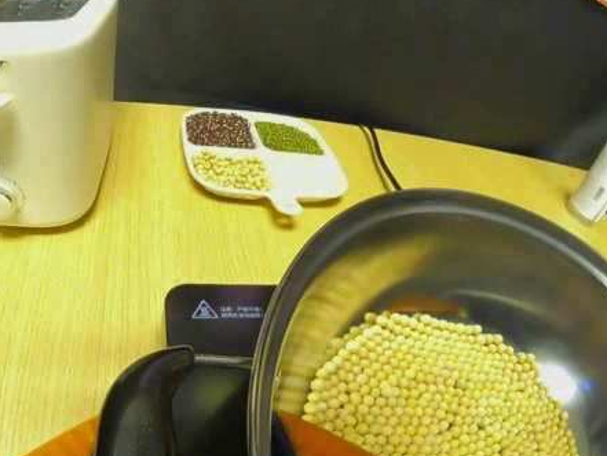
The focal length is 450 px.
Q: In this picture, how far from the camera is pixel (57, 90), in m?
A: 0.209
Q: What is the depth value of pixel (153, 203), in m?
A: 0.343
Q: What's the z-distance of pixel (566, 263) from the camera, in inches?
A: 9.4
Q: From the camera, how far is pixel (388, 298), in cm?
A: 23.4
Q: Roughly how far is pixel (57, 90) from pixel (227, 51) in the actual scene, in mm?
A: 283
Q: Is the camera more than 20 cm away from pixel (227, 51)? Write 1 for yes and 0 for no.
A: 1
